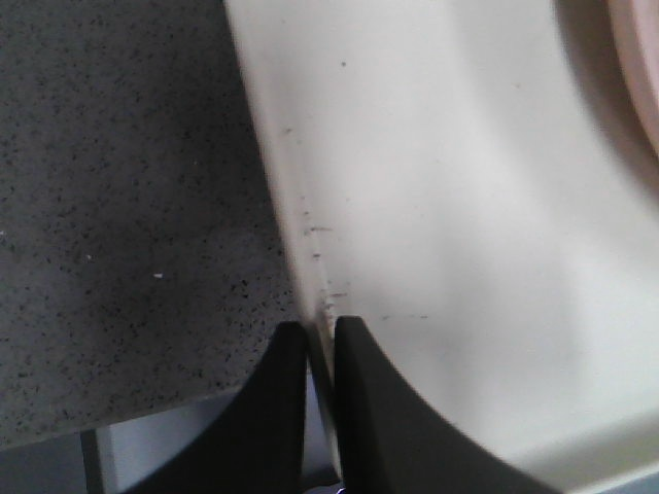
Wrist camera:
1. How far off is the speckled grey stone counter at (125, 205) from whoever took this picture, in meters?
The speckled grey stone counter at (125, 205) sits about 0.26m away.
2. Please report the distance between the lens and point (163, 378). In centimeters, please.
It's 24cm away.
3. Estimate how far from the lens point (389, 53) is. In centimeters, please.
I'd estimate 13cm.
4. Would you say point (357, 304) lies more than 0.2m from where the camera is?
no
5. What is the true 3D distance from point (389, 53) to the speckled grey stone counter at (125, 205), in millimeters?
Roughly 171mm.
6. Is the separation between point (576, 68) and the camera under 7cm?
no
